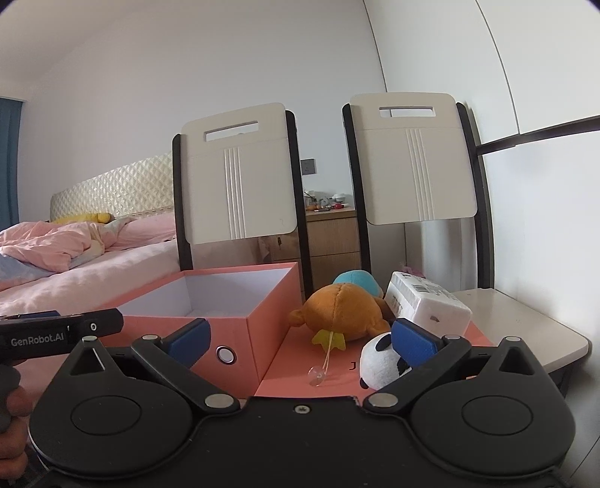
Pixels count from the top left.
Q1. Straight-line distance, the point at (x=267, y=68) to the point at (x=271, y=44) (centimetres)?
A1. Straight-line distance, the point at (x=267, y=68) to the point at (x=271, y=44): 18.3 centimeters.

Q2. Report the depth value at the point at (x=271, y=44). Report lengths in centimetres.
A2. Relative to the camera, the point at (x=271, y=44) sits at a depth of 132.9 centimeters.

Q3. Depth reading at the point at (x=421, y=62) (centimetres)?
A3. The estimated depth of the point at (x=421, y=62) from the camera is 79.5 centimeters.

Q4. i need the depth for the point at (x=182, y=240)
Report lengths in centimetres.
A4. Seen from the camera, the point at (x=182, y=240) lies at a depth of 66.5 centimeters.

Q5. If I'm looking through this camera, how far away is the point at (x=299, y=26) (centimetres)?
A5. From where the picture was taken, the point at (x=299, y=26) is about 129.2 centimeters away.

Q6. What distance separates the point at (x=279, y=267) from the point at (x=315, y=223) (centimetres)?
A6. The vector from the point at (x=279, y=267) to the point at (x=315, y=223) has a length of 50.2 centimeters.

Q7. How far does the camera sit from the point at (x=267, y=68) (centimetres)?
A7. Along the camera's viewing axis, the point at (x=267, y=68) is 136.1 centimeters out.

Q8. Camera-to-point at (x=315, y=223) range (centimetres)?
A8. The camera sees the point at (x=315, y=223) at a depth of 108.6 centimeters.

